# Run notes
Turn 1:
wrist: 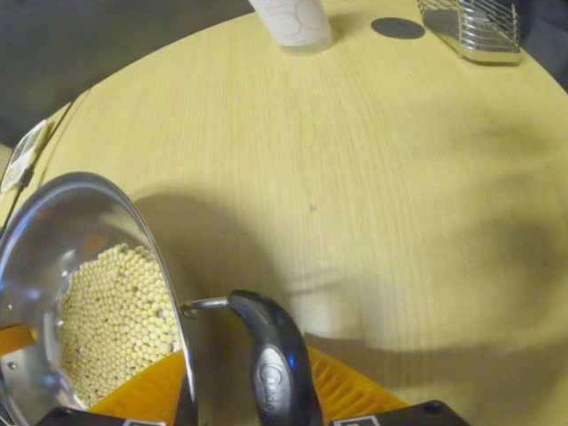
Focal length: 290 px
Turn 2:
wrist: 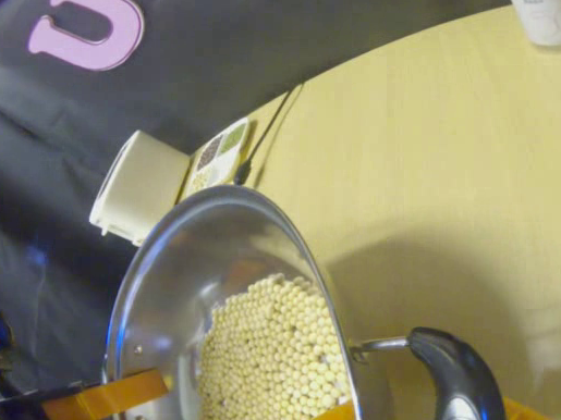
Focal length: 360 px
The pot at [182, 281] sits 277 mm from the camera.
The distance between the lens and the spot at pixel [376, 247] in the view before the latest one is 157 mm.
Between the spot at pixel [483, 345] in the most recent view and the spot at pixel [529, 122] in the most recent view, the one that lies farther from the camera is the spot at pixel [529, 122] in the most recent view.
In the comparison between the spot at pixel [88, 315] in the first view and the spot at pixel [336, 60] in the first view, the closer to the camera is the spot at pixel [88, 315] in the first view.
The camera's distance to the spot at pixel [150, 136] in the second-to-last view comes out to 262 mm.
